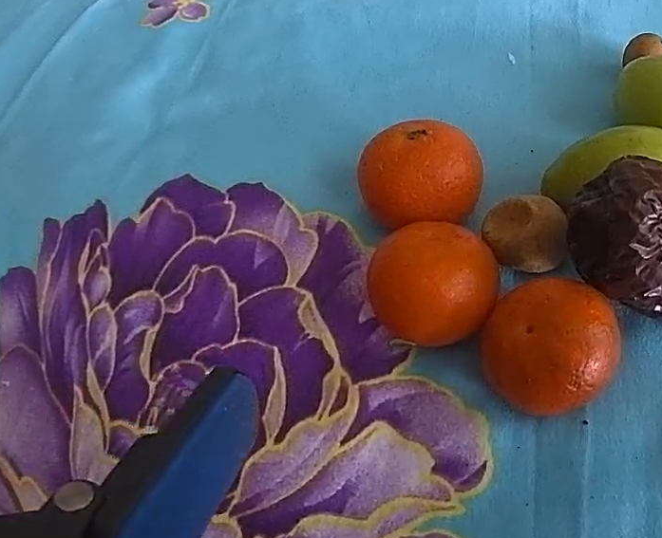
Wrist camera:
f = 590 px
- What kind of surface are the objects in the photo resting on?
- They are resting on a blue cloth printed with purple flowers.
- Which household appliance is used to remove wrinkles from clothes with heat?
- An iron
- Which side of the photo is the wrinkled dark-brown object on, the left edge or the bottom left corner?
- Neither, as the wrinkled dark-brown object is at the right side of the photo.
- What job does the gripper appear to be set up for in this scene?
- It appears to be set up for picking up or sorting fruit and similar items.
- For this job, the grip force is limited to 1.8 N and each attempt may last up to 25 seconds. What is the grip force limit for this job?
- 1.8 N
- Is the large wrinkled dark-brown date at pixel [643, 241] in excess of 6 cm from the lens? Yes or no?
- Yes
